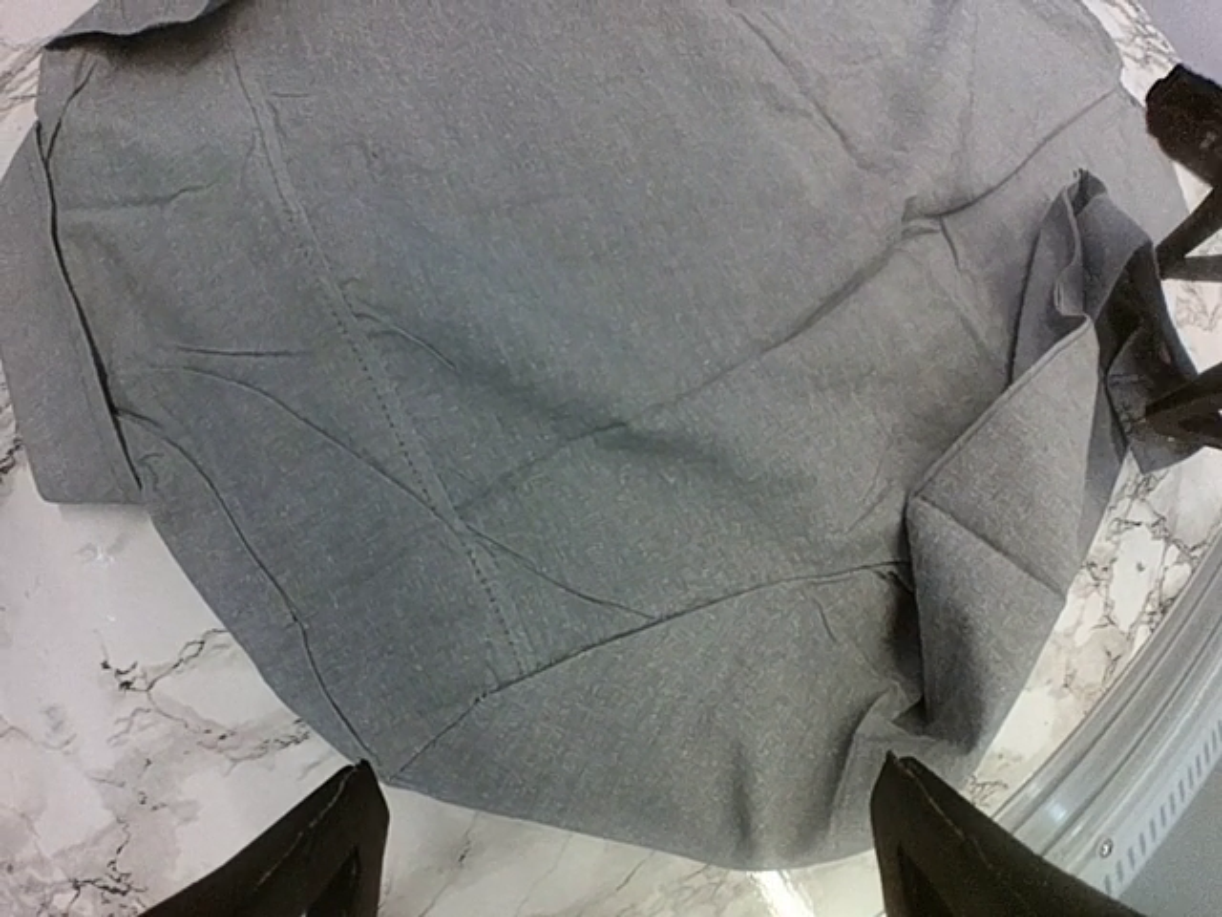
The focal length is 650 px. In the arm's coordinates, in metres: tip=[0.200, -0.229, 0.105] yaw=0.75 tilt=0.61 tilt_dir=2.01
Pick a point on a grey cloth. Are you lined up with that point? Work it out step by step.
Grey cloth: pixel (596, 381)
Going straight down, the gripper lands at: (565, 698)
Error right in the picture ≈ 0.010 m
Error up in the picture ≈ 0.094 m
Picture right, in the arm's axes = (cos(yaw), sin(yaw)) = (cos(0.75), sin(0.75)) = (0.732, 0.682)
Picture up, in the arm's axes = (-sin(yaw), cos(yaw)) = (-0.682, 0.732)
Move = error right × picture right + error up × picture up = 0.010 × (0.732, 0.682) + 0.094 × (-0.682, 0.732) = (-0.057, 0.076) m
Target = tip + move = (0.200, -0.229) + (-0.057, 0.076) = (0.143, -0.153) m
Distance to move = √((-0.057)² + 0.076²) = 0.095 m
Lined up (within 0.02 m)? 0.095 ≥ 0.02, so no
